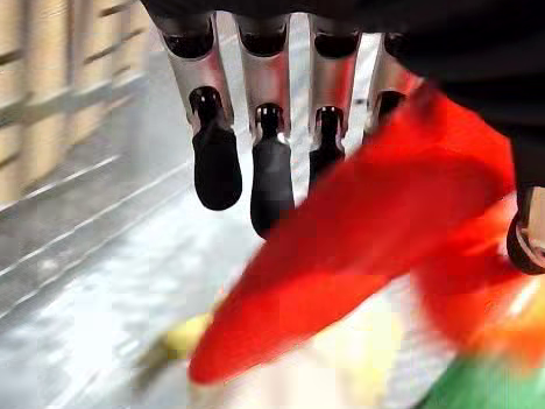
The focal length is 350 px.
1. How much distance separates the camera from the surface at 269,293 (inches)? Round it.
6 inches
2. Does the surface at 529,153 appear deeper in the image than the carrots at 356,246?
nope
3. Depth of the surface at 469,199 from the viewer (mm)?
115 millimeters
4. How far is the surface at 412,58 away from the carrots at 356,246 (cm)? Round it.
9 centimeters
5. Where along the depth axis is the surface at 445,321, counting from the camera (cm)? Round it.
19 centimeters
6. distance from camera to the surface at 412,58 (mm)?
67 millimeters
